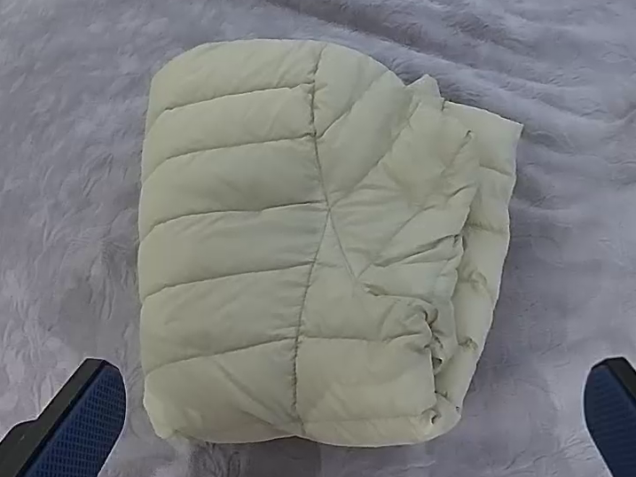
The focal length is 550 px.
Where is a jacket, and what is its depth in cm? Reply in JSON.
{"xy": [310, 257], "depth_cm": 30.1}
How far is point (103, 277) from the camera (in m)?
0.416
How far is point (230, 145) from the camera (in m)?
0.338
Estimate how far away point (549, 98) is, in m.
0.431
